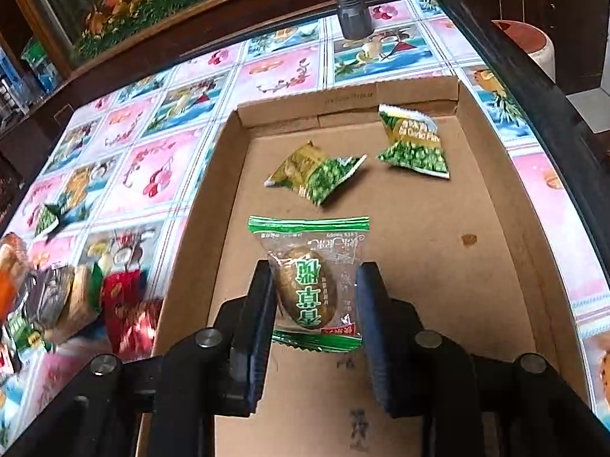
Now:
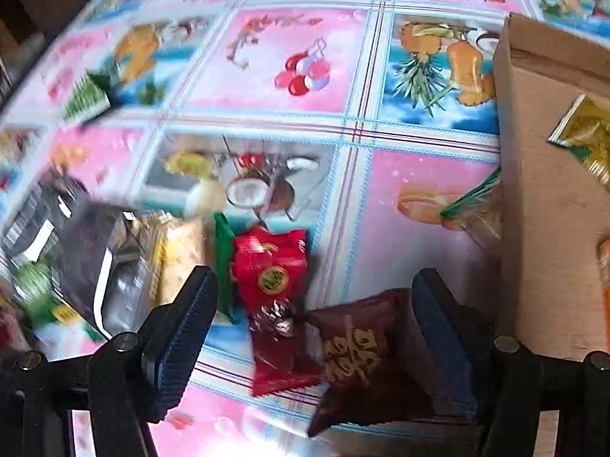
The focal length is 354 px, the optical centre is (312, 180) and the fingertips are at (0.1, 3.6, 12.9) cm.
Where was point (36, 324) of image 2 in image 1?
[19, 350]
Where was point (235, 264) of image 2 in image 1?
[103, 288]
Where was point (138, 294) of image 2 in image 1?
[55, 304]
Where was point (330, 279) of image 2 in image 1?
[153, 293]
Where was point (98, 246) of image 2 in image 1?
[41, 286]
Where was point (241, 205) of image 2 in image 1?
[119, 263]
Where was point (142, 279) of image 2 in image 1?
[58, 296]
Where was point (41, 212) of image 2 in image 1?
[22, 287]
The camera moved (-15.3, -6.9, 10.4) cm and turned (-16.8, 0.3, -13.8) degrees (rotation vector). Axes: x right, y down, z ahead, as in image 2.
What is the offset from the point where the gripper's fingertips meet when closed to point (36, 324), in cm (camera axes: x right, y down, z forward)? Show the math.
In image 1: (19, 350)
Lens distortion: too large to triangulate
Estimated depth: about 16.6 cm
Right of the camera: about -18.3 cm
Down from the camera: about 9.6 cm
From the fingertips = (right, down, depth) - fingertips = (-18.3, 9.6, 16.6) - (0.1, 3.6, 12.9) = (-18.4, 6.0, 3.7) cm
Between the fingers? no
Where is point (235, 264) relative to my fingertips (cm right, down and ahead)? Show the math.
In image 1: (103, 288)
Lens distortion: too large to triangulate
Estimated depth: about 16.1 cm
Right of the camera: about -3.7 cm
Down from the camera: about 4.0 cm
From the fingertips = (right, down, depth) - fingertips = (-3.7, 4.0, 16.1) - (0.1, 3.6, 12.9) = (-3.8, 0.4, 3.2) cm
Between the fingers? no
